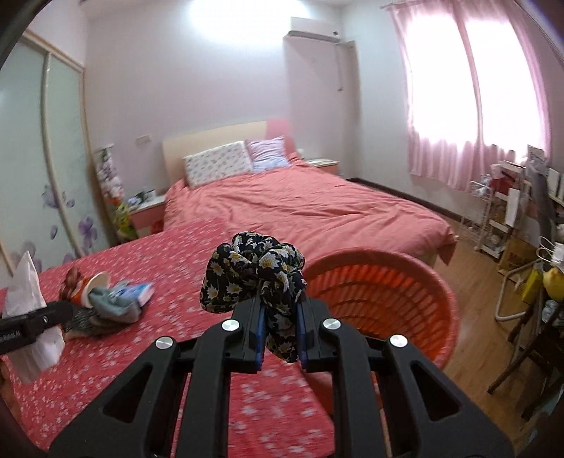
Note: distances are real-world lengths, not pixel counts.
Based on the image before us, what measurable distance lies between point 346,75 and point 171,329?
11.028 ft

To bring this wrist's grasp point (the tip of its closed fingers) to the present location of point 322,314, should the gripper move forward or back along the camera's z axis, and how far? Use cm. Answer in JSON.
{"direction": "back", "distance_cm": 4.3}

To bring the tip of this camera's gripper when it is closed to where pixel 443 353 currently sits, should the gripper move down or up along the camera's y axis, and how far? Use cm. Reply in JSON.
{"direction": "down", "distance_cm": 10.7}

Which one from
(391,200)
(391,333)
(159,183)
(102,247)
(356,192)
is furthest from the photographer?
(159,183)

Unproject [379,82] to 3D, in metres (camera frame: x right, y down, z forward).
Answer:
(1.246, -1.871, 2.104)

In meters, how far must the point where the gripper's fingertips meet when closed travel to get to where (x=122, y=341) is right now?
0.268

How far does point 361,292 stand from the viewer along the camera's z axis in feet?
1.345

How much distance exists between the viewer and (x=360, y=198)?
1.271 m

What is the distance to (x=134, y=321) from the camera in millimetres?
241

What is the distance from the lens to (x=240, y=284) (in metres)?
0.114

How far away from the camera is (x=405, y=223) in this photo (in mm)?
920

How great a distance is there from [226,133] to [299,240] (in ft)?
5.631

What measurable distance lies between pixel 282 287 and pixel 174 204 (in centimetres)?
168.4

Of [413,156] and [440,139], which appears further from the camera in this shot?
[413,156]

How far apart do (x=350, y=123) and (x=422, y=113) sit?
1.171m

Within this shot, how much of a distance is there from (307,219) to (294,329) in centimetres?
101.7

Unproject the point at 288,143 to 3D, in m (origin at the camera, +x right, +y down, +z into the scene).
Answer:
(0.080, -0.987, 2.385)

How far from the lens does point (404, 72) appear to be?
167.2 cm

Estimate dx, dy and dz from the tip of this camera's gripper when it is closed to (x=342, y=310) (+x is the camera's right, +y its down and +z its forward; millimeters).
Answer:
(127, 136, 300)

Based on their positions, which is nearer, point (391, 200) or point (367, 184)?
point (391, 200)

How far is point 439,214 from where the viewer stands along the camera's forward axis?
1956 millimetres

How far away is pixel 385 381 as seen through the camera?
0.186ft

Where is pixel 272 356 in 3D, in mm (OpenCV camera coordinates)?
(-10, 137, 207)

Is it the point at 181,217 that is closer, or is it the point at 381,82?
the point at 181,217

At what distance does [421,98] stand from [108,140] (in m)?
3.355

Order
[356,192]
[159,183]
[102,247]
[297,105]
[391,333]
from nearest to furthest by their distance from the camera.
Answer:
[391,333] → [356,192] → [102,247] → [159,183] → [297,105]

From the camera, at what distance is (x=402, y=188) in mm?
2392
